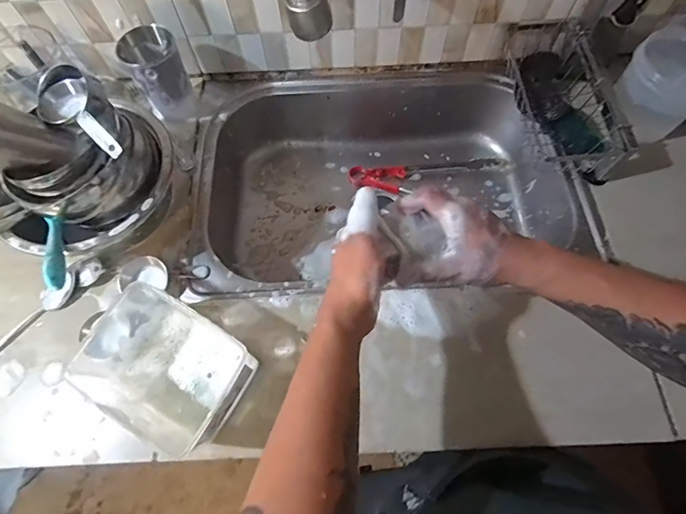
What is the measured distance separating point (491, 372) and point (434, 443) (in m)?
0.11

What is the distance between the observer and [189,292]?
56.1cm

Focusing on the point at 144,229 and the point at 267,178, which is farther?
the point at 267,178

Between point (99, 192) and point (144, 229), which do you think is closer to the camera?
point (99, 192)

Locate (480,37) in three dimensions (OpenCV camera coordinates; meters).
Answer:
(0.221, -0.353, 0.638)

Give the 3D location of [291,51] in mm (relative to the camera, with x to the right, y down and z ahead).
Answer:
(-83, -335, 645)

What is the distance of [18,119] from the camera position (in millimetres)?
442

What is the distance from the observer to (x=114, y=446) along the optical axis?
50.7 centimetres

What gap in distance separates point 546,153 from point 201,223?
0.55m

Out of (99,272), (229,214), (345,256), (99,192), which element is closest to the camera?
(345,256)

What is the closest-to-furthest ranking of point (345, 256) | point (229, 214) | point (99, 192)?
point (345, 256) → point (99, 192) → point (229, 214)

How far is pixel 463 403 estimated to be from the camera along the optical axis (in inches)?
19.96

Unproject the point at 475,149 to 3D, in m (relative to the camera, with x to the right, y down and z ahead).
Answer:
(0.248, -0.202, 0.762)

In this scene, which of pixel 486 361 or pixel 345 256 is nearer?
pixel 345 256

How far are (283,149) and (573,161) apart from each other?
19.71 inches

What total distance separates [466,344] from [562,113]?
15.35 inches

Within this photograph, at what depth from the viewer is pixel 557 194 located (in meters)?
0.64

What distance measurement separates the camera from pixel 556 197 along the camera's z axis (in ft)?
2.12

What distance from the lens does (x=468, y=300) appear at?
54.9cm

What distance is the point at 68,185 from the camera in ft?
1.56

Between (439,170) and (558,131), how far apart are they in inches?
8.75

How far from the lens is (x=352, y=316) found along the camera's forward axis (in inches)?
14.17

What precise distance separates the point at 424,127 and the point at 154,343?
2.018 feet
